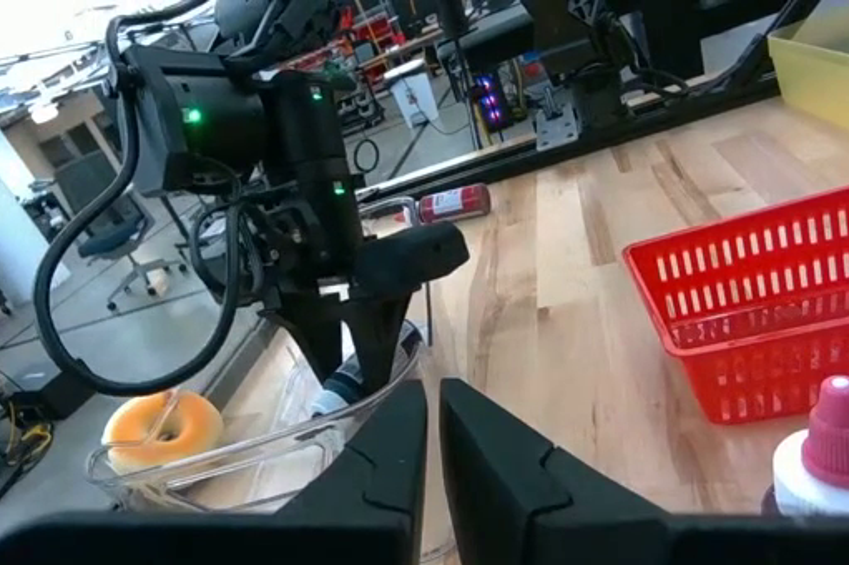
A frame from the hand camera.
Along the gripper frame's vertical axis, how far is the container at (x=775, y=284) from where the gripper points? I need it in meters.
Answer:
Shift 0.039 meters down.
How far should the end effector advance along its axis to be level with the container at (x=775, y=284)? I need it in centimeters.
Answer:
19.7 centimeters ahead.
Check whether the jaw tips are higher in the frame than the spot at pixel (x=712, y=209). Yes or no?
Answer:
No.
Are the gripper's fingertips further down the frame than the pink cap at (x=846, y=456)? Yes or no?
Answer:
No.
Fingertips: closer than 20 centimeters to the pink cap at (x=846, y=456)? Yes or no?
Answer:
Yes
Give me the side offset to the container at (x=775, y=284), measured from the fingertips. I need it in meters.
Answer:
I'd say 0.215 meters right.
